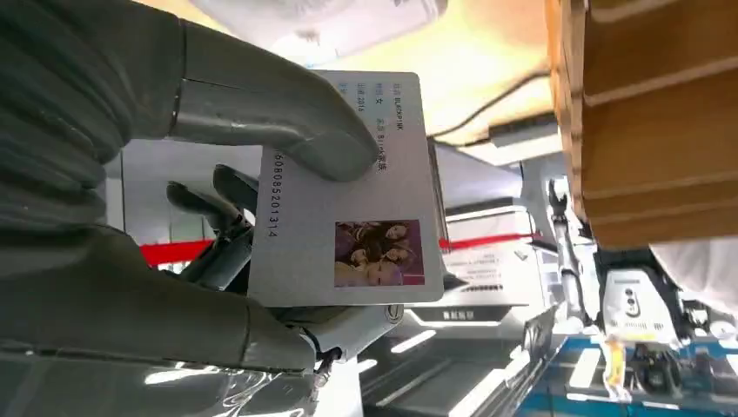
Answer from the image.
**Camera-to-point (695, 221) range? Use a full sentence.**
In camera coordinates, point (695, 221) has a depth of 8.6 in.

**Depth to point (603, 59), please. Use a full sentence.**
Point (603, 59) appears at a camera distance of 5.8 in.

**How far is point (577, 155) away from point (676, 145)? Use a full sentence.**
The distance separating point (577, 155) and point (676, 145) is roughly 2.2 in.

